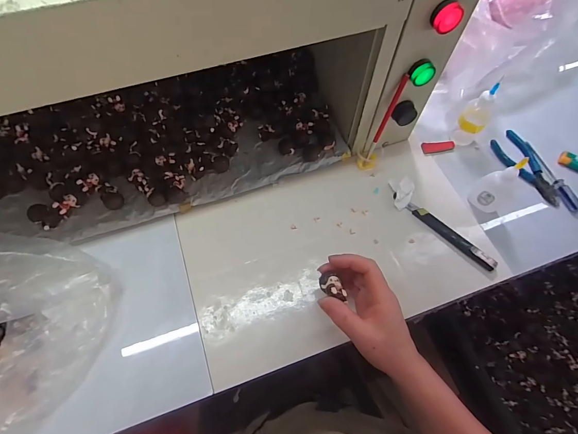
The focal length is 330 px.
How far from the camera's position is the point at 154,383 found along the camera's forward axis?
370 mm

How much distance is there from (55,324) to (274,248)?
27.2cm

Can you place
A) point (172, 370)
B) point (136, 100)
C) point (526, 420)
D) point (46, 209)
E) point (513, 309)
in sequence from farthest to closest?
point (513, 309) → point (526, 420) → point (136, 100) → point (46, 209) → point (172, 370)

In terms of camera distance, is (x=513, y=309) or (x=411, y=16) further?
(x=513, y=309)

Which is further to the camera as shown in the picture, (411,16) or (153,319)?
(153,319)

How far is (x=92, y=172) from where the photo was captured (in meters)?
0.456

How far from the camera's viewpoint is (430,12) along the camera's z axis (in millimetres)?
325

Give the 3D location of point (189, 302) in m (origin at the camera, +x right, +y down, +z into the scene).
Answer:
(-0.124, 0.106, 0.408)

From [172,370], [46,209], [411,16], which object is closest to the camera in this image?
[411,16]

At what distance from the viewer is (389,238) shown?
0.442m

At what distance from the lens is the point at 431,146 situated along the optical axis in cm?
51.9

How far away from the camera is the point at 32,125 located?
486mm

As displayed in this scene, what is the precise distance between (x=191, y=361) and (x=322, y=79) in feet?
1.449

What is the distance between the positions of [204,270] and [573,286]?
0.735 metres

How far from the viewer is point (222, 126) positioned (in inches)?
19.49

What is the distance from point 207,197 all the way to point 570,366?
0.719 m

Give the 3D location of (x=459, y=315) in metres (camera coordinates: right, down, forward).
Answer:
(0.340, 0.197, 0.653)

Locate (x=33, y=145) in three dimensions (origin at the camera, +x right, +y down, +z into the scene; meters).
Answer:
(-0.372, -0.104, 0.476)

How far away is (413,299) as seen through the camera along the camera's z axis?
42.4 centimetres

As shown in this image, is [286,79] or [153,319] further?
[286,79]

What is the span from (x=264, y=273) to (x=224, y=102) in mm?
287

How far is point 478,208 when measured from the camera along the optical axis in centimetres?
46.3

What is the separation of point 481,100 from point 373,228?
22.9 cm
